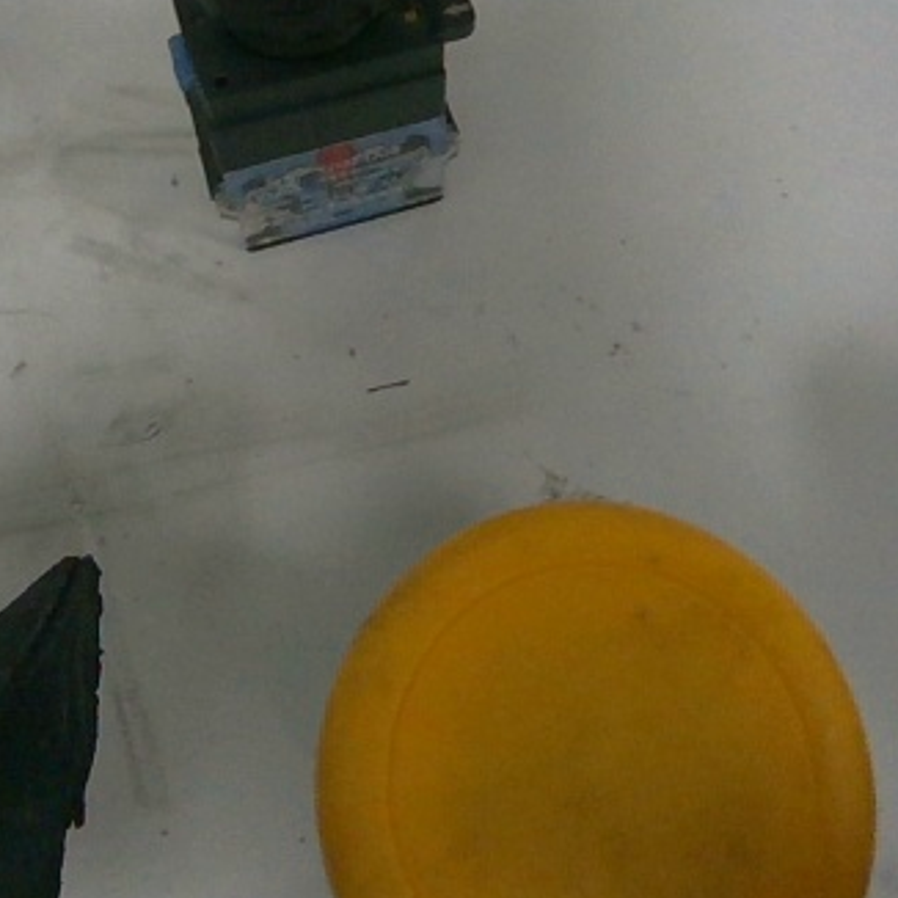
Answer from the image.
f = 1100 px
> Distance between end-effector fingertips and the yellow button at (599, 728)?
Roughly 2.8 centimetres.
